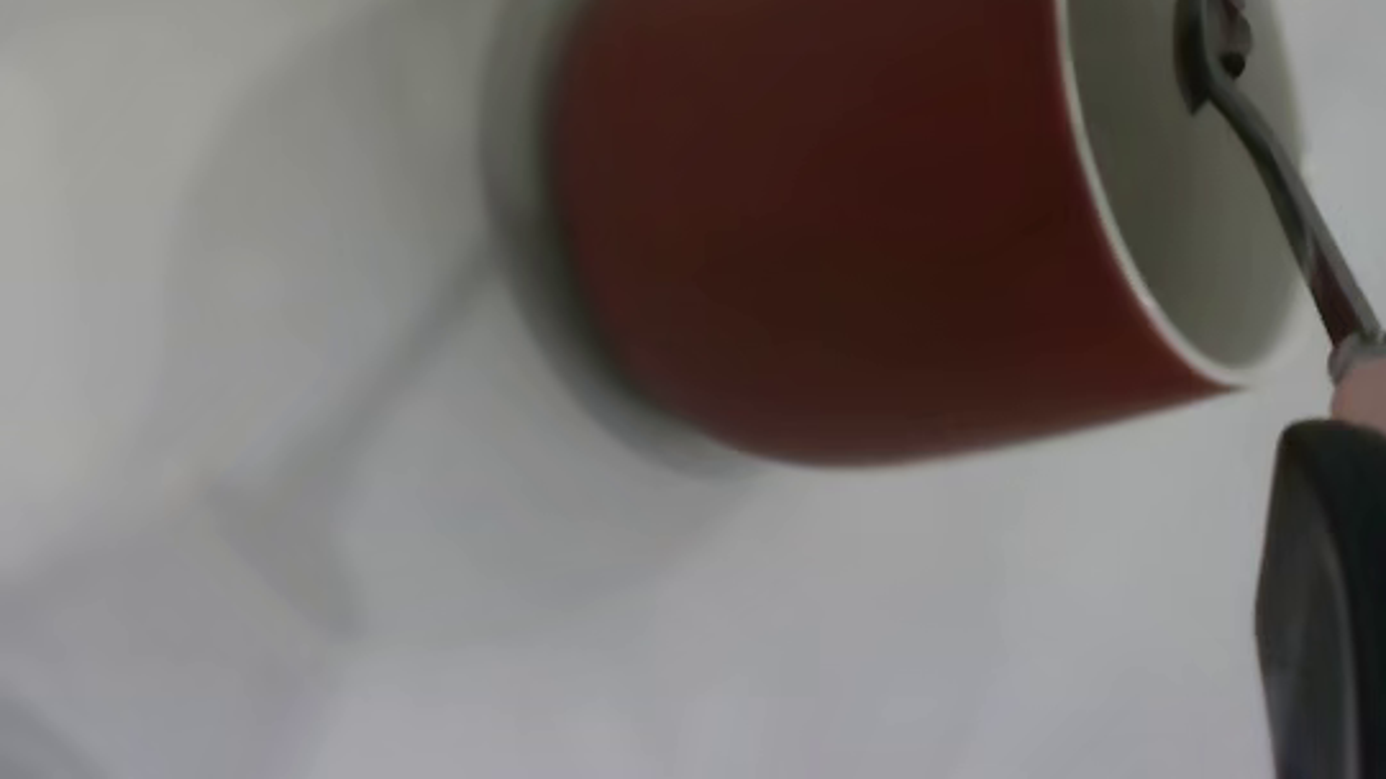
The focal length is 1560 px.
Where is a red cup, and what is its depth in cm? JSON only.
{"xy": [897, 201], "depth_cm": 18.9}
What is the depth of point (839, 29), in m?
0.191
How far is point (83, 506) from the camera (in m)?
0.172
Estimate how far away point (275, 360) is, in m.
0.194
